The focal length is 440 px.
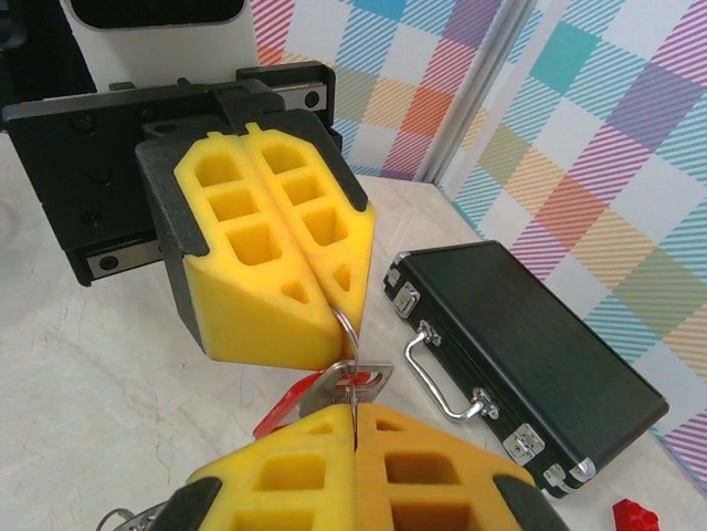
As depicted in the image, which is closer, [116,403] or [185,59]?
[185,59]

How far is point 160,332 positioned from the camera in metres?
0.404

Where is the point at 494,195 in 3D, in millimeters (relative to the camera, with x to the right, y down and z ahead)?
(271, -133, 804)

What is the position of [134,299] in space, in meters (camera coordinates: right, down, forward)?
(-0.209, 0.031, 0.422)

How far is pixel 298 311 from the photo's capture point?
0.093m

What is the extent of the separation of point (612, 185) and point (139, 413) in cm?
65.4

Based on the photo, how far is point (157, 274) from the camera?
17.87 inches

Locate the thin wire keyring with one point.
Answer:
(346, 328)

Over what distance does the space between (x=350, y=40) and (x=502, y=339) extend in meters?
0.514

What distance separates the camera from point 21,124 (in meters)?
0.105

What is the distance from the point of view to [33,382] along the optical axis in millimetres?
331

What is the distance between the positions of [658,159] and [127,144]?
659 mm

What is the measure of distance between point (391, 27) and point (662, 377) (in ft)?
2.114

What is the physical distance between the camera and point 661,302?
56.4 cm

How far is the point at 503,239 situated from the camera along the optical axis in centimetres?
78.4

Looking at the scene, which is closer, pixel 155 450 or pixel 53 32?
pixel 53 32

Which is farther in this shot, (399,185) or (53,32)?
(399,185)

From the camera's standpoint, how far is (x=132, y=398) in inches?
13.68
